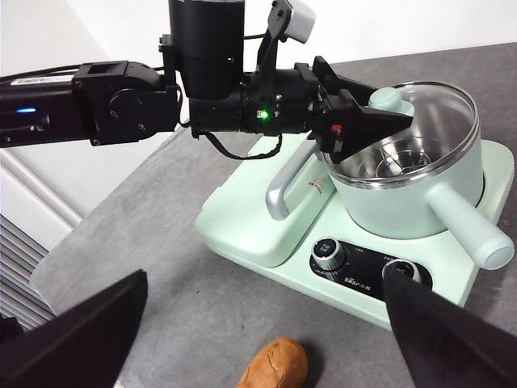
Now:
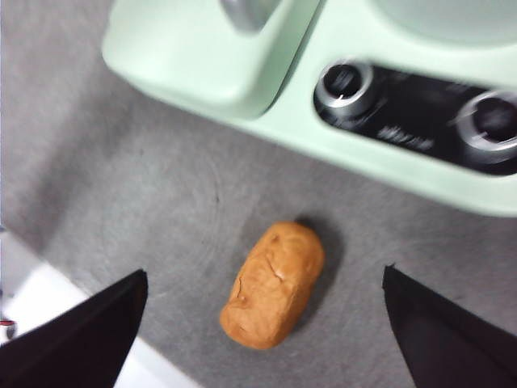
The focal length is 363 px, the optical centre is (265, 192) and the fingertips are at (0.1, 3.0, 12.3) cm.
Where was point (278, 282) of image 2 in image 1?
[272, 371]
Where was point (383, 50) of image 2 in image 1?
[350, 236]
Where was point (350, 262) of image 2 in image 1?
[326, 376]
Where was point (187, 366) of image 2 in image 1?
out of view
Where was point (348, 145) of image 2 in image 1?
[327, 286]
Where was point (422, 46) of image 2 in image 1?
[369, 235]
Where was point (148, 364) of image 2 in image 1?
out of view
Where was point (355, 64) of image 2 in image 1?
[332, 239]
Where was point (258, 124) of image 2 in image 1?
[276, 271]
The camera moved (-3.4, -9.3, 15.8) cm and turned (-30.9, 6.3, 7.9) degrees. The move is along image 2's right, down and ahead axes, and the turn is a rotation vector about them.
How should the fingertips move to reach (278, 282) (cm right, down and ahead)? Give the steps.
Same point in image 1: (272, 371)
Lens distortion: small
Corrected for the turn = (272, 371) rotated by (30.9, -6.3, -7.9) degrees = (242, 163)
Parallax in y = 163 - 282 = -119 px
Pixels from centre = 163 - 192 = -29 px
Depth = (focal length × move down - pixels from centre × move ahead) / parallax = (363 × (-9.3) - (-29) × 15.8) / (-119) = (-3375.9 - (-458.2)) / (-119) = -2917.7 / (-119) = 24.5 cm
Right of the camera = (x - centre x) × depth / focal length = (278 - 265) × 24.5 / 363 = 0.9 cm
Down from the camera = (y - centre y) × depth / focal length = (282 - 192) × 24.5 / 363 = 6.1 cm
Offset = (right, down, depth) - fingertips = (0.9, 6.1, 24.5) - (0.1, 3.0, 12.3) = (0.8, 3.1, 12.2) cm
Between the fingers? no
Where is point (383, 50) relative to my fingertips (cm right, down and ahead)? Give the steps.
Same point in image 1: (350, 236)
Lens distortion: small
Corrected for the turn = (350, 236) rotated by (30.9, -6.3, -7.9) degrees = (305, 21)
Parallax in x = 305 - 383 = -78 px
Pixels from centre = 305 - 265 = 40 px
Depth = (focal length × move right - pixels from centre × move ahead) / parallax = (363 × (-3.4) - 40 × 15.8) / (-78) = (-1234.2 - 632) / (-78) = -1866.2 / (-78) = 23.9 cm
Right of the camera = (x - centre x) × depth / focal length = (383 - 265) × 23.9 / 363 = 7.8 cm
Down from the camera = (y - centre y) × depth / focal length = (50 - 192) × 23.9 / 363 = -9.3 cm
Offset = (right, down, depth) - fingertips = (7.8, -9.3, 23.9) - (0.1, 3.0, 12.3) = (7.7, -12.3, 11.6) cm
Between the fingers? no
